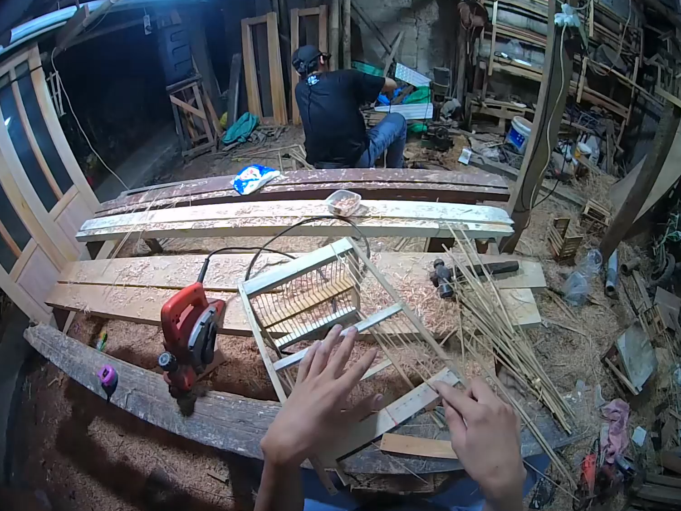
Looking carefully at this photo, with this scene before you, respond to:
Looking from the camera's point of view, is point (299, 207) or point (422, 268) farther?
point (299, 207)

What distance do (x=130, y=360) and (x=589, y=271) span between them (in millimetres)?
2527

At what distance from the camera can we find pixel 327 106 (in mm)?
1351

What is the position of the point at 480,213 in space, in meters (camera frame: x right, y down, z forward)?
(0.472, -0.144, 0.849)

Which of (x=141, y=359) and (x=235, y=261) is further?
(x=141, y=359)

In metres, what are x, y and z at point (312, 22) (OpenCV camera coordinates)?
(-0.326, -2.527, 2.213)

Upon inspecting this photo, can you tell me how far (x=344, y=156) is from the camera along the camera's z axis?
149.7cm

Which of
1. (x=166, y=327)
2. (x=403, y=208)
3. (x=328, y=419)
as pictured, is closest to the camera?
(x=328, y=419)

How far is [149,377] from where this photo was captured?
1.732ft

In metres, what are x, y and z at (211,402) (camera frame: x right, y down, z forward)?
(-0.284, 0.316, 0.496)

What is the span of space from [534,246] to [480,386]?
1.671 meters

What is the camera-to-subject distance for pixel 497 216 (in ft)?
2.728

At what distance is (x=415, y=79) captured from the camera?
2.472 meters

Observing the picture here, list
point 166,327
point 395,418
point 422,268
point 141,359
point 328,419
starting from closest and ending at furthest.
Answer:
1. point 328,419
2. point 395,418
3. point 166,327
4. point 422,268
5. point 141,359

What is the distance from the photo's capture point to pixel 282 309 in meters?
0.530

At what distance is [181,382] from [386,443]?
1.459ft

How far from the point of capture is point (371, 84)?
1335mm

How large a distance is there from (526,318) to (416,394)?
48.7 cm

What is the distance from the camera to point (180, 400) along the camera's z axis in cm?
48.9

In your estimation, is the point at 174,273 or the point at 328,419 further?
the point at 174,273

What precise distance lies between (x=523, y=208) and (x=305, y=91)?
1.262 meters

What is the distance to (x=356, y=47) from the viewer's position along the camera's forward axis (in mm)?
2701

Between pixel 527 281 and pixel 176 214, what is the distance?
1.226m
